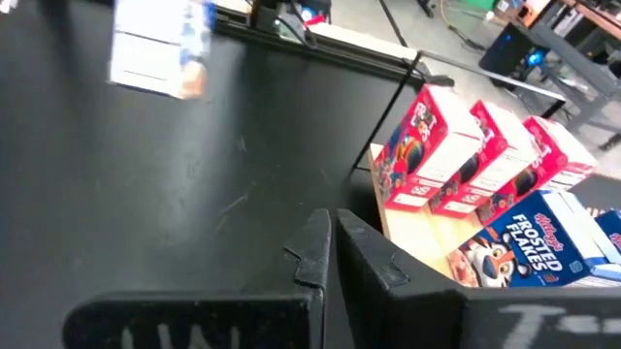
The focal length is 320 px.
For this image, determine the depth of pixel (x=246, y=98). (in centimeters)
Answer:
about 48.7 cm
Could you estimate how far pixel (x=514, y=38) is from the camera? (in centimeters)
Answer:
about 317.4 cm
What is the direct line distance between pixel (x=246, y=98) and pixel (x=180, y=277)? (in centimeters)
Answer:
about 29.1 cm
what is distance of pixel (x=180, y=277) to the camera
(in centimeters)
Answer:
about 28.6 cm
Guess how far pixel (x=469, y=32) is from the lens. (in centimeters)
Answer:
about 416.6 cm
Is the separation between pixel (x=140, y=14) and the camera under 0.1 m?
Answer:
nope
